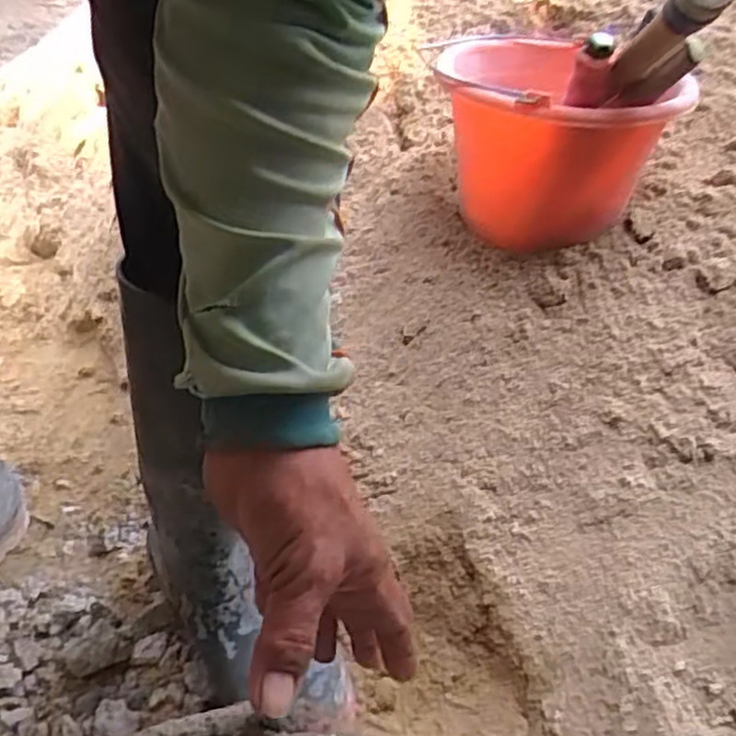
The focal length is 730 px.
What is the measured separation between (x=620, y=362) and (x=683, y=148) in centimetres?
31.4

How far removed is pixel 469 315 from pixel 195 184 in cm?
40.3

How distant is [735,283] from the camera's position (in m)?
0.670

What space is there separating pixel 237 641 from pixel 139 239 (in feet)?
1.107

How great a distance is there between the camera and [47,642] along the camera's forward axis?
0.716 metres

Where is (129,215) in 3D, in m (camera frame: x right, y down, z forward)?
(-0.170, -0.108, 0.516)

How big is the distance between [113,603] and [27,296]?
2.026ft

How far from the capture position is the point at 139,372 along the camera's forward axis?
54.1 cm

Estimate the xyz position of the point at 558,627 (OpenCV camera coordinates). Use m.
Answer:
(0.149, 0.203, 0.565)

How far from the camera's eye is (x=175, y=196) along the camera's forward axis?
351mm

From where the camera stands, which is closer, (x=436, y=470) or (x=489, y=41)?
(x=436, y=470)

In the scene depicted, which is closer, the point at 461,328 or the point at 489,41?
the point at 461,328

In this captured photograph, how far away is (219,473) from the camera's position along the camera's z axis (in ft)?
1.116

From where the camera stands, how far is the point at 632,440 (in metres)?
0.610

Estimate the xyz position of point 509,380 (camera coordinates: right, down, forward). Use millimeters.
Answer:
(129, 11, 664)

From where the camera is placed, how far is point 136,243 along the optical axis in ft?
1.680

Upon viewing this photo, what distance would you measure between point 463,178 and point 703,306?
0.858 feet

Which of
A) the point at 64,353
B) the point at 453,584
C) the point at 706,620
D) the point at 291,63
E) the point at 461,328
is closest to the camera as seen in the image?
the point at 291,63

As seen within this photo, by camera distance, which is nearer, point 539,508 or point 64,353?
point 539,508

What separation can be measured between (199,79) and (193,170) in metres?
0.044

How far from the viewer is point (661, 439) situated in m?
0.606

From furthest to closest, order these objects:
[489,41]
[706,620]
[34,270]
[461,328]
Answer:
[34,270] > [489,41] > [461,328] > [706,620]

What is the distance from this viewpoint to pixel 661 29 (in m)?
0.521
